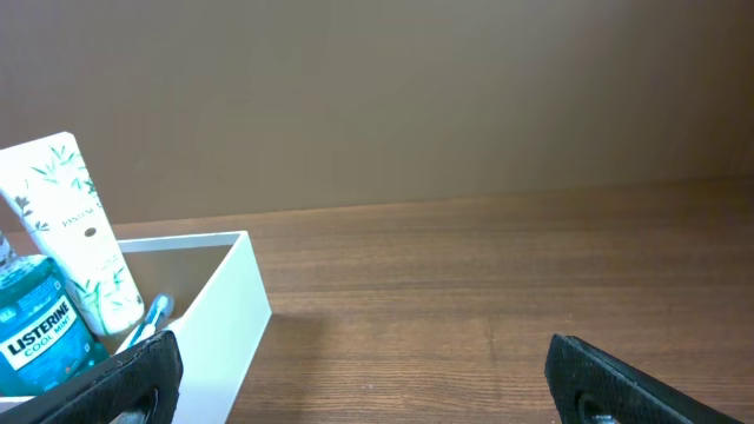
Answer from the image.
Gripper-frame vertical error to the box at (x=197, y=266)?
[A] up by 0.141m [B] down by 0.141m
[B] down by 0.141m

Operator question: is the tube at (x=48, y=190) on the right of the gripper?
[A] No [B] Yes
[A] No

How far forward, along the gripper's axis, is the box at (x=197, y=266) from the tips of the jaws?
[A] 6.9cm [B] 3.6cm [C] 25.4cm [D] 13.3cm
[C] 25.4cm

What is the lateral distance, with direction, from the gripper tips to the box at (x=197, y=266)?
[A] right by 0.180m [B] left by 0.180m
[B] left by 0.180m

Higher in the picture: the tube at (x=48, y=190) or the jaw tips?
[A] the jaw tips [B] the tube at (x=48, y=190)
[B] the tube at (x=48, y=190)

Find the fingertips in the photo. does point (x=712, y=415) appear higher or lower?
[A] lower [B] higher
[A] lower

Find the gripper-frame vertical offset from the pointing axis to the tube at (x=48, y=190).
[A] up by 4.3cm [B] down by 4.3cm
[B] down by 4.3cm

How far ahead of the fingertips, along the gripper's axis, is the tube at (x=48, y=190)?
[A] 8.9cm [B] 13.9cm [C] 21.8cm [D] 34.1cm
[C] 21.8cm

